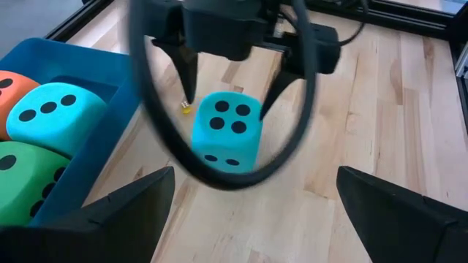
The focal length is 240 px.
Which direction, left or right, would a camera pan that heads toward the green die at (33, 165)?
Left.
For a loop over y counting down from height-1 in top-left-origin pixel coordinates, which is reached first, the green die at (33, 165) or the orange die at (17, 84)?
The green die.
If a spotlight crossed the photo starting at the left edge, would it light the green die at (33, 165) after or before lighting the centre?
Before.
